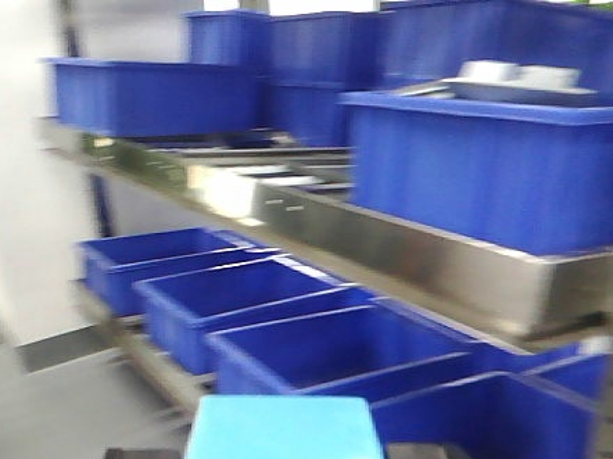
will need to grip the blue bin at pixel 110,97, how wide is it
Reply in plain English. -> Around 0.6 feet, I'd say.
The length of the blue bin at pixel 110,97 is what? Reply in plain English. -> About 1.8 feet.
Please report the distance between the lens and the blue bin at pixel 110,97. Reply in plain English. -> The blue bin at pixel 110,97 sits about 5.6 feet away.
